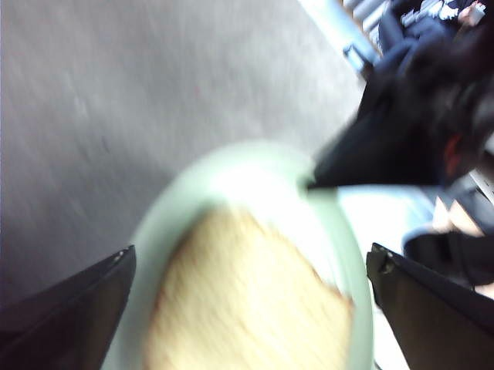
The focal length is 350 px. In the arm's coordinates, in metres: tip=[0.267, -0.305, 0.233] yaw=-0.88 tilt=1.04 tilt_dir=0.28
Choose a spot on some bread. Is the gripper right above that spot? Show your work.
Bread: at (247, 300)
Spot straight below the gripper: (204, 281)
Error right in the picture ≈ 0.019 m
Error up in the picture ≈ -0.007 m
Picture right, in the arm's axes = (cos(yaw), sin(yaw)) = (cos(-0.88), sin(-0.88)) = (0.637, -0.771)
Picture up, in the arm's axes = (-sin(yaw), cos(yaw)) = (0.771, 0.637)
Move = error right × picture right + error up × picture up = 0.019 × (0.637, -0.771) + (-0.007) × (0.771, 0.637) = (0.007, -0.019) m
Target = tip + move = (0.267, -0.305) + (0.007, -0.019) = (0.274, -0.324) m
Length of the move = √(0.007² + (-0.019)²) = 0.02025 m
Lined up (within 0.02 m)? 0.02025 ≥ 0.02, so no
